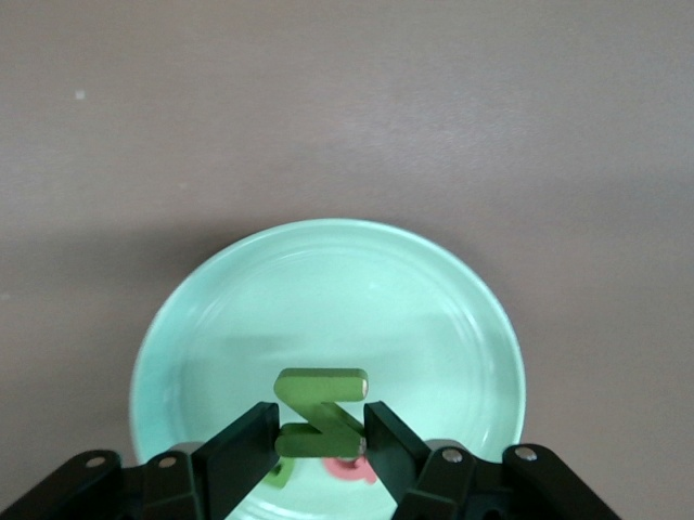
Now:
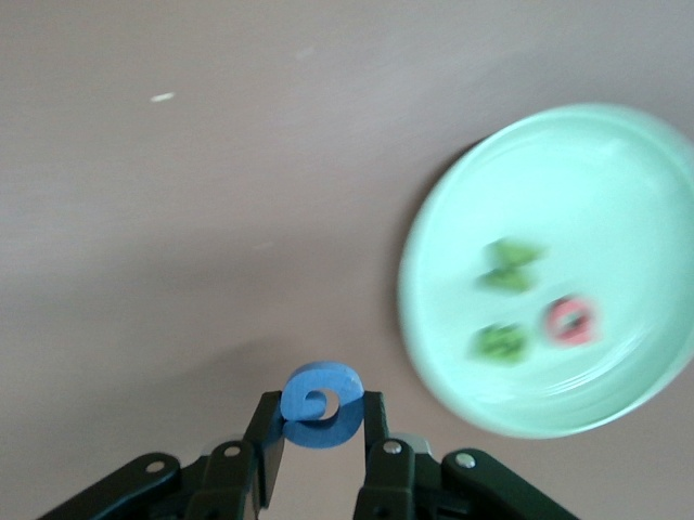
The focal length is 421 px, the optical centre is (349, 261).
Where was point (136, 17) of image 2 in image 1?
out of view
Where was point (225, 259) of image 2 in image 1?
out of view
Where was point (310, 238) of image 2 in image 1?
[60, 299]
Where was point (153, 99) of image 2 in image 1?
out of view
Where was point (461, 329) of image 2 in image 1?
hidden
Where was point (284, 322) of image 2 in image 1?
[17, 383]
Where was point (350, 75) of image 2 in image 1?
[130, 129]
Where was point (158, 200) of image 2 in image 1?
out of view
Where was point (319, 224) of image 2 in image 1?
[72, 285]
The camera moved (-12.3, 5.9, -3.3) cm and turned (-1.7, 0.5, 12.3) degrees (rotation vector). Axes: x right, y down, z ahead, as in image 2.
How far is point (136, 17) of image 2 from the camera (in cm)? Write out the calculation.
Same point in image 1: out of view, so can't triangulate
Estimated depth ~ 22.1 cm
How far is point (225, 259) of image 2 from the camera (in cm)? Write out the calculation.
Same point in image 1: out of view, so can't triangulate
Estimated depth ~ 24.8 cm
